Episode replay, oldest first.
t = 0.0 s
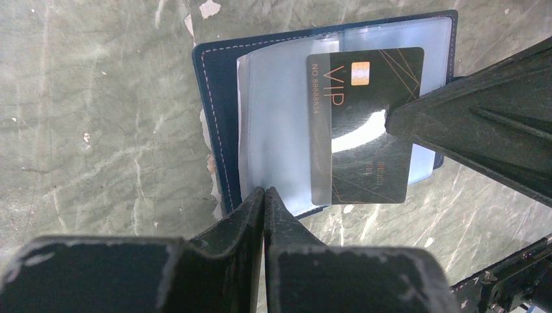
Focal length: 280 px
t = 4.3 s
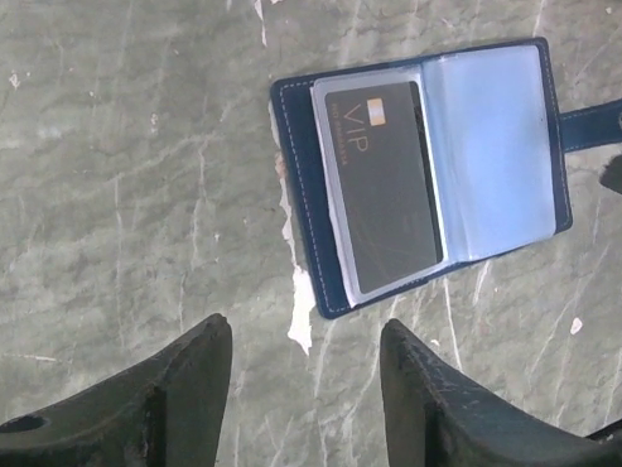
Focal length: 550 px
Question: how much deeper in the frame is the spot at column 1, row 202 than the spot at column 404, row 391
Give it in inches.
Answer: 4

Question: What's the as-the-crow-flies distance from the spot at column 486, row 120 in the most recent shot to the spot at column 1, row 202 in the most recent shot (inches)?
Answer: 8

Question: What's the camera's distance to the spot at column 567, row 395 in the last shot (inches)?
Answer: 12

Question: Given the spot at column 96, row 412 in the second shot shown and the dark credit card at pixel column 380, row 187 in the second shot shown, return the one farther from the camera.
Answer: dark credit card at pixel column 380, row 187 in the second shot shown

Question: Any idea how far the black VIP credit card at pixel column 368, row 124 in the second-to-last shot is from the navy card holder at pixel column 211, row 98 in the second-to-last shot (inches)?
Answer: 3

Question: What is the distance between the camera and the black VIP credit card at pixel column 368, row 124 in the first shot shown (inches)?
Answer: 6

